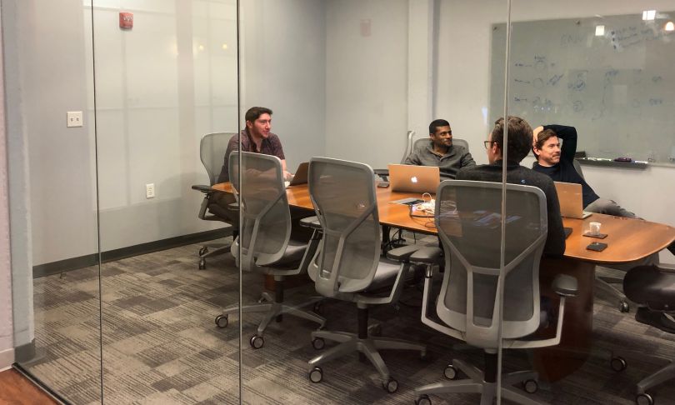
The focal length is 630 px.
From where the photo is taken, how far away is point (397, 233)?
2.29 m

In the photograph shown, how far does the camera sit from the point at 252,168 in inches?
95.6

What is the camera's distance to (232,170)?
247 cm

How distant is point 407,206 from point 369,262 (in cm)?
67

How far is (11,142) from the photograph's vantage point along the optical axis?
11.2 feet

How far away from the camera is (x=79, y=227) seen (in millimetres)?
3045

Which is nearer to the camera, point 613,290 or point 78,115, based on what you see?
point 613,290

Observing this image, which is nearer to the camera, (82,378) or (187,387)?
(187,387)

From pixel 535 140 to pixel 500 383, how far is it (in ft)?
2.34

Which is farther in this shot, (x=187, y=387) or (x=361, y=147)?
(x=187, y=387)

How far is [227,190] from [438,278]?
35.1 inches

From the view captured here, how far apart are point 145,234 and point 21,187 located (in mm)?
1267

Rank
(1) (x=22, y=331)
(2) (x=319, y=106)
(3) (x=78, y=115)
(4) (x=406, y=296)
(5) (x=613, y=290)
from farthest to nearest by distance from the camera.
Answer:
(1) (x=22, y=331) → (3) (x=78, y=115) → (4) (x=406, y=296) → (2) (x=319, y=106) → (5) (x=613, y=290)

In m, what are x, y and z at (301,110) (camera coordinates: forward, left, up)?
(2.09, 0.12, 0.31)

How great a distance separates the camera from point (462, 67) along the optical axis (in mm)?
1605

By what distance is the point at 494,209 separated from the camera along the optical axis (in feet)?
6.31

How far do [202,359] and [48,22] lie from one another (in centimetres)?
188

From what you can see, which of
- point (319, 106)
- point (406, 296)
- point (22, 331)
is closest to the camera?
point (319, 106)

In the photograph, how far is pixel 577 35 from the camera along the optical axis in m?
1.36

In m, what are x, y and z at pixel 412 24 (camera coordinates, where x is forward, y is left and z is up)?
(1.74, -0.21, 0.49)

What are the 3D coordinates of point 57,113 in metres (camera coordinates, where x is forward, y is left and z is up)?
(3.13, 1.40, 0.44)

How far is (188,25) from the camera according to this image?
97.2 inches

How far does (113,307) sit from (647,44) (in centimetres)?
259
